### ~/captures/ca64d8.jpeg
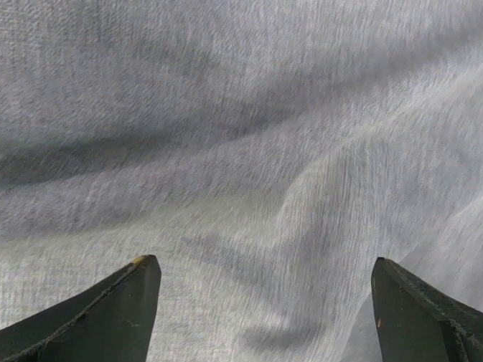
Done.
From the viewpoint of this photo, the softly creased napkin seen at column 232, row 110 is 18 centimeters away.
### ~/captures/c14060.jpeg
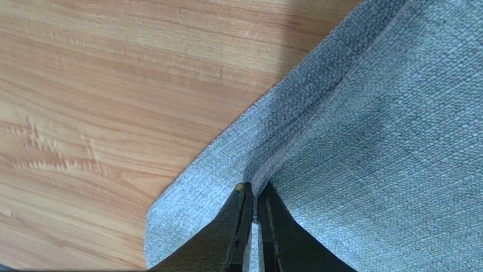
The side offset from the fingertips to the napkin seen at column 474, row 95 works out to 5 centimeters right.
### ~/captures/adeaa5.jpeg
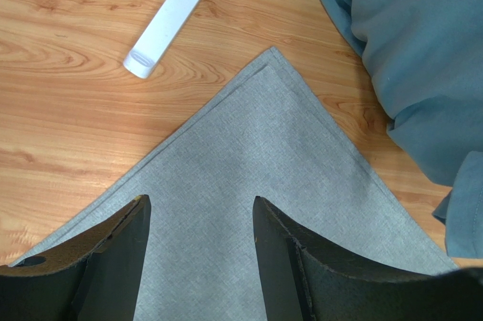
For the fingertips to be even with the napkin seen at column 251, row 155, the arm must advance 17 centimeters.
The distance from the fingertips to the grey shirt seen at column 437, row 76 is 27 centimeters.
